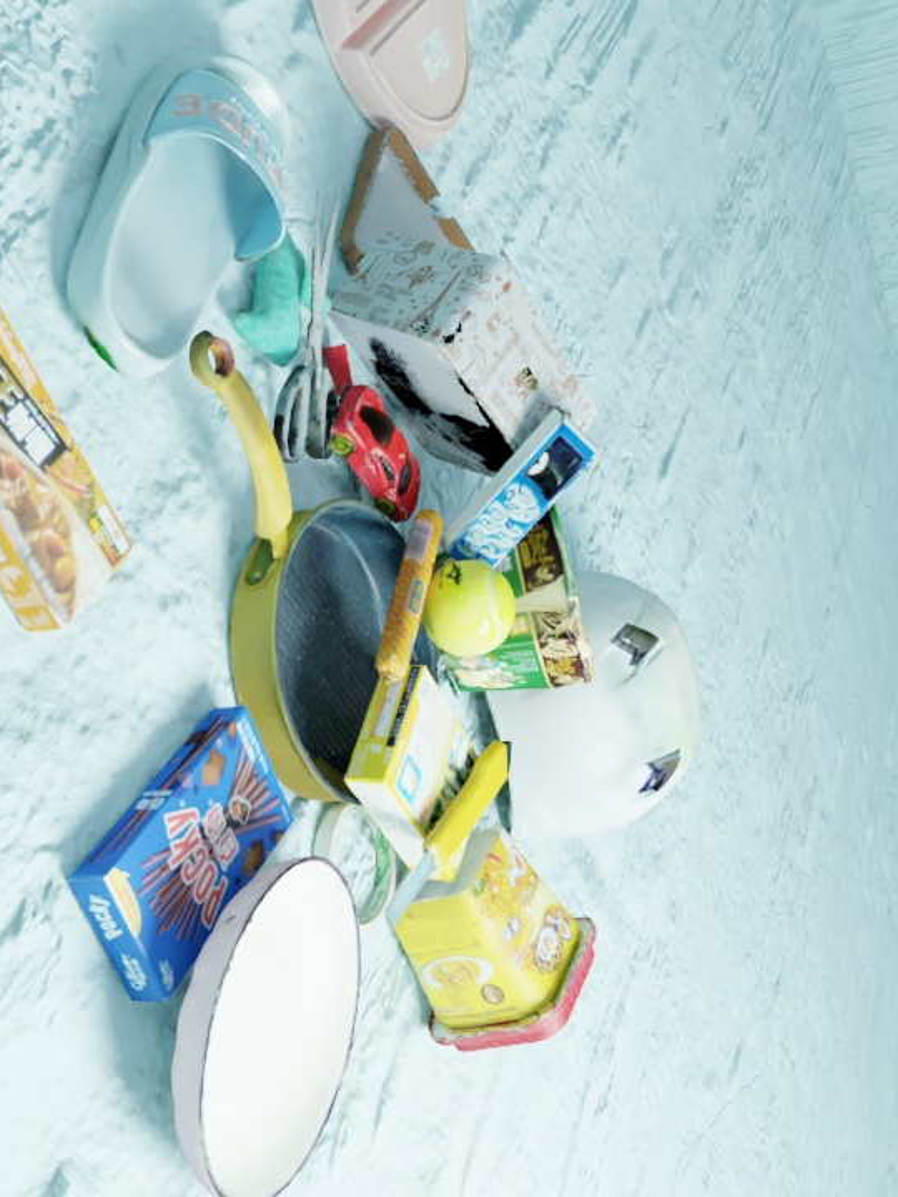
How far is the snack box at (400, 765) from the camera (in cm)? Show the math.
Edges: (421, 665), (411, 866)
Actual span ~ 13.1 cm
Span in pixels = sqrt((421 - 411)**2 + (866 - 665)**2) = 201 px
Focal length ~ 1530 px
Distance = focal length * actual span / span in pixels = 1530 * 13.1 / 201 = 99.7 cm
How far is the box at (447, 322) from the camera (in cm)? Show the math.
Edges: (389, 128), (588, 434)
Actual span ~ 26.6 cm
Span in pixels = sqrt((588 - 389)**2 + (434 - 128)**2) = 365 px
Distance = focal length * actual span / span in pixels = 1530 * 26.6 / 365 = 111.5 cm
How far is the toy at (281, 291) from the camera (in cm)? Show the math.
Edges: (306, 255), (255, 352)
Actual span ~ 7.1 cm
Span in pixels = sqrt((306 - 255)**2 + (352 - 255)**2) = 110 px
Distance = focal length * actual span / span in pixels = 1530 * 7.1 / 110 = 98.8 cm
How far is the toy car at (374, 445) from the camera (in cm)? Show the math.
Edges: (338, 394), (413, 514)
Actual span ~ 9.6 cm
Span in pixels = sqrt((413 - 338)**2 + (514 - 394)**2) = 142 px
Distance = focal length * actual span / span in pixels = 1530 * 9.6 / 142 = 103.4 cm
